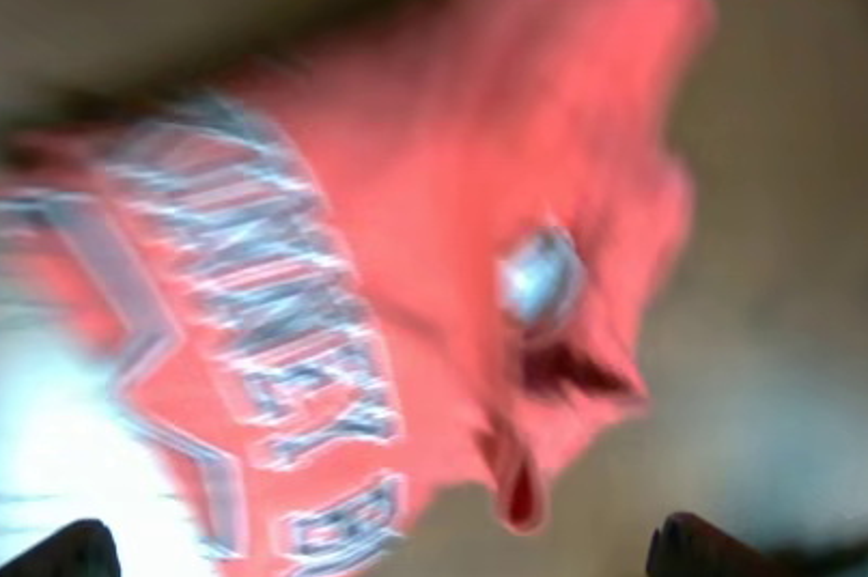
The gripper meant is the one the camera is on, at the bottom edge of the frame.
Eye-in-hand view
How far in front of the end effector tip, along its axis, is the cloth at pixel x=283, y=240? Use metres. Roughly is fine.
Counting only the direction the gripper points, the cloth at pixel x=283, y=240 is ahead of the jaw tips by 0.13 metres.

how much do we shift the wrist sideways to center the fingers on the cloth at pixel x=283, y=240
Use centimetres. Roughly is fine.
The left/right gap between the gripper fingers and the cloth at pixel x=283, y=240 measures 3 centimetres to the left.

